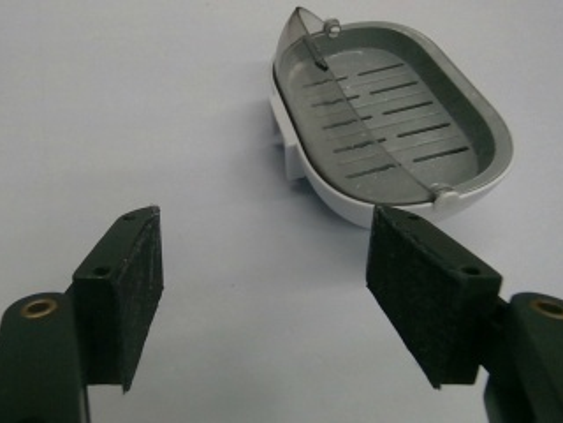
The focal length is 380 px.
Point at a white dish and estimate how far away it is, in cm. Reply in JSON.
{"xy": [389, 120], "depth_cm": 18.6}
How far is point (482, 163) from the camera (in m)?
0.156
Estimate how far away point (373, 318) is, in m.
0.164
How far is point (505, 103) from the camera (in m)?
0.279
